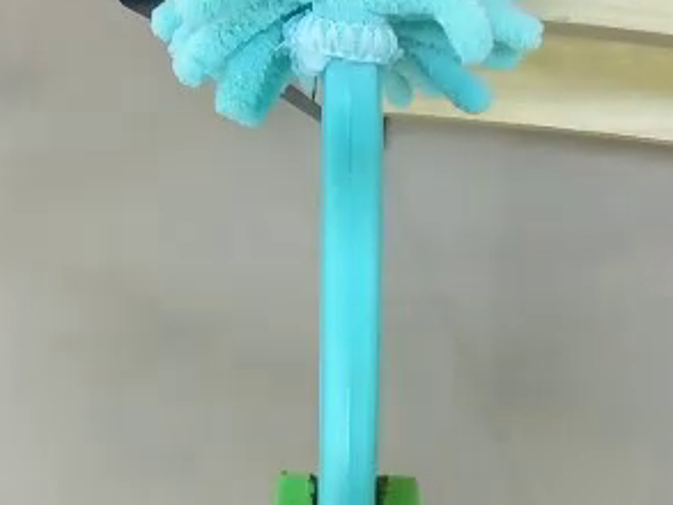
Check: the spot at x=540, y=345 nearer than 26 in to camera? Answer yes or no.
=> Yes
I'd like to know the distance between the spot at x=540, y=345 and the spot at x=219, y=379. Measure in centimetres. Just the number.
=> 22.8
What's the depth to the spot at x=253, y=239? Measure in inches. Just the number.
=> 22.9
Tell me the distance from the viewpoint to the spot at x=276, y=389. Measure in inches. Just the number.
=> 22.8
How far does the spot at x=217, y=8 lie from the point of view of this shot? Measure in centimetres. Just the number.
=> 13.0
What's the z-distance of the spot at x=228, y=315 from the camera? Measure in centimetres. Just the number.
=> 59.0
